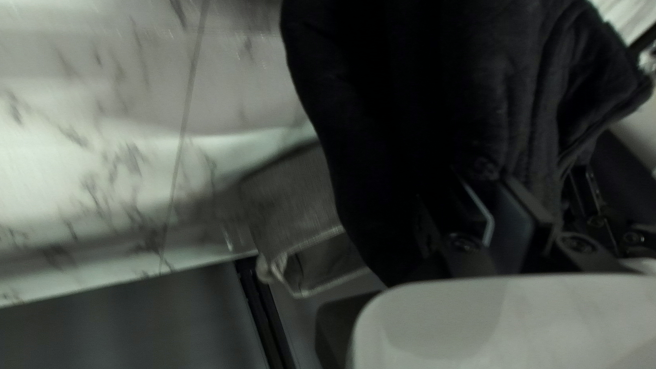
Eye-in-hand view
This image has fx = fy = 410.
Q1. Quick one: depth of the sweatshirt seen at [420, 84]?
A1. Approximately 0.162 meters.

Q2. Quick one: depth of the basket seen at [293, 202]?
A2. Approximately 0.465 meters.

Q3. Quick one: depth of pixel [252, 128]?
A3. Approximately 0.432 meters.

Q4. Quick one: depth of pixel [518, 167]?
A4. Approximately 0.164 meters.

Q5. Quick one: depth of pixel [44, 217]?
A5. Approximately 0.415 meters.

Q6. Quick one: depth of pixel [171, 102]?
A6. Approximately 0.353 meters.

